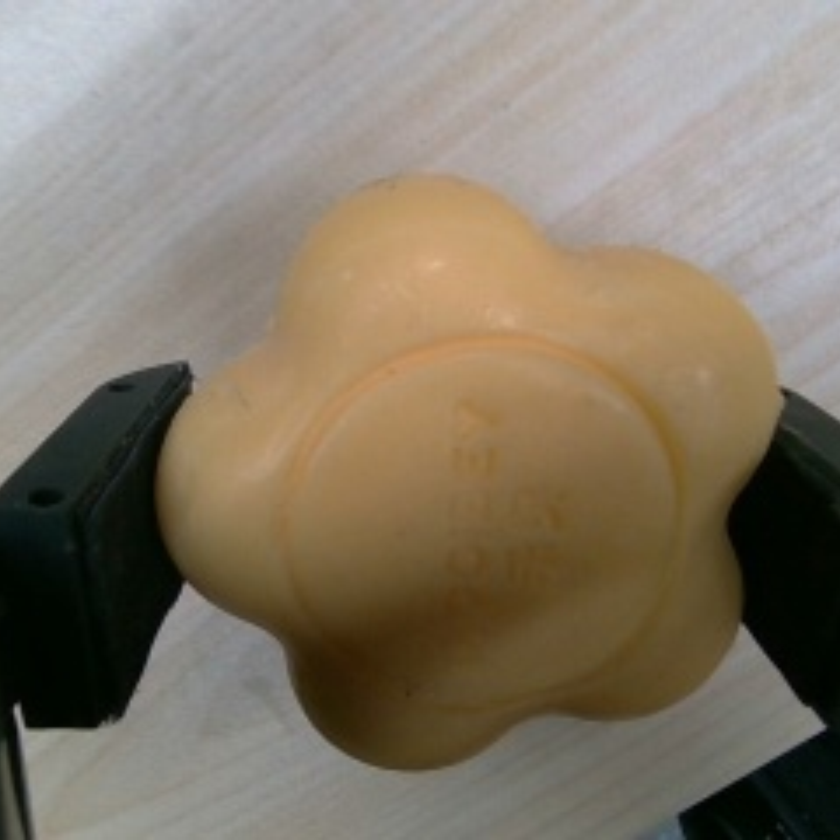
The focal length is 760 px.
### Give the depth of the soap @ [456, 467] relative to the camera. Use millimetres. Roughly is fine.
approx. 73 mm

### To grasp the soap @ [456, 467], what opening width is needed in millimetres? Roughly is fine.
approx. 66 mm

